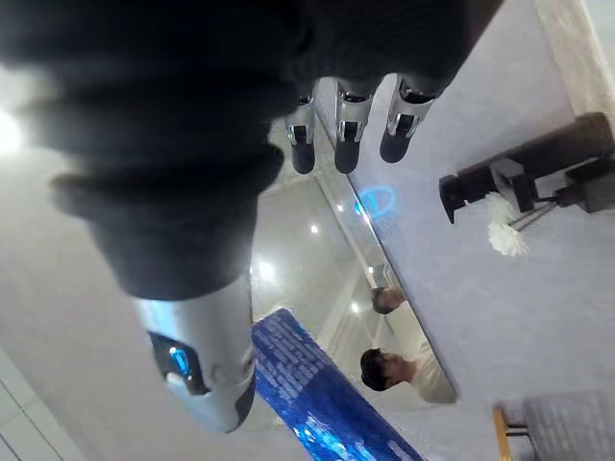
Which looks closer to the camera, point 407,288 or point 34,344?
point 407,288

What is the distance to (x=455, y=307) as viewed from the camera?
0.501 metres

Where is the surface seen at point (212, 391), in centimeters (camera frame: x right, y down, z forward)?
(-2.3, 4.1, 7.8)

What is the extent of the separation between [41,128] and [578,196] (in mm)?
457

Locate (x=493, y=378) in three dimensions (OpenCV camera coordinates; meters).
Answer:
(0.348, 0.249, 0.515)

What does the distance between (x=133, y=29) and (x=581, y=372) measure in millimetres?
690

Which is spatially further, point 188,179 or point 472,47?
point 472,47

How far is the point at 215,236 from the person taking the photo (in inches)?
2.39

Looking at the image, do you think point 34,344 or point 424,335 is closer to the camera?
point 424,335

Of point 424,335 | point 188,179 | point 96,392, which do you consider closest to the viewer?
point 188,179

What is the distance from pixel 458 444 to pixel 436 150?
1.907 feet

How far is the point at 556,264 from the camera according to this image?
0.432 metres

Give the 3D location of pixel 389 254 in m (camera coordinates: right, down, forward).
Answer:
(0.159, 0.025, 0.511)

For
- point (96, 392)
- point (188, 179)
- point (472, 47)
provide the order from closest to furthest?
point (188, 179), point (472, 47), point (96, 392)

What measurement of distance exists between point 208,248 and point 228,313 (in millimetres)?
19

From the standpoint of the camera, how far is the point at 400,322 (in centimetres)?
54.0

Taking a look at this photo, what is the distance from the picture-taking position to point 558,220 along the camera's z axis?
0.411 metres

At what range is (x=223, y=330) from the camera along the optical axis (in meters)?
0.072

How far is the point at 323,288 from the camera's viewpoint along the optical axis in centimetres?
56.2

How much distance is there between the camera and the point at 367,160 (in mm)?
478

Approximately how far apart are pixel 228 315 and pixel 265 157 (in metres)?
0.039

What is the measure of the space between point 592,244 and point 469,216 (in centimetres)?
16.3

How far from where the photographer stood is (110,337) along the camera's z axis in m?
0.809
